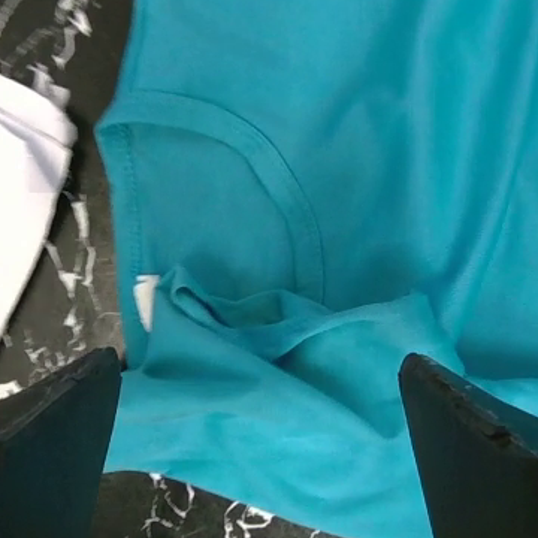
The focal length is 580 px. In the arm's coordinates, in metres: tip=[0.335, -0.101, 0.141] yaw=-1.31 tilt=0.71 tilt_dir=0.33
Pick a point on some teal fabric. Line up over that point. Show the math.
Teal fabric: pixel (447, 145)
Spot straight below the gripper: (278, 295)
Error right in the image ~ 0.070 m
Error up in the image ~ 0.066 m
Image right, in the arm's axes = (cos(yaw), sin(yaw)) = (cos(-1.31), sin(-1.31)) = (0.258, -0.966)
Image up, in the arm's axes = (-sin(yaw), cos(yaw)) = (0.966, 0.258)
Move = error right * image right + error up * image up = 0.070 * (0.258, -0.966) + 0.066 * (0.966, 0.258) = (0.082, -0.051) m
New position = tip + move = (0.335, -0.101) + (0.082, -0.051) = (0.417, -0.152) m
Length of the move = sqrt(0.082**2 + (-0.051)**2) = 0.097 m
Lined up already (within 0.02 m)? 0.097 >= 0.02, so no
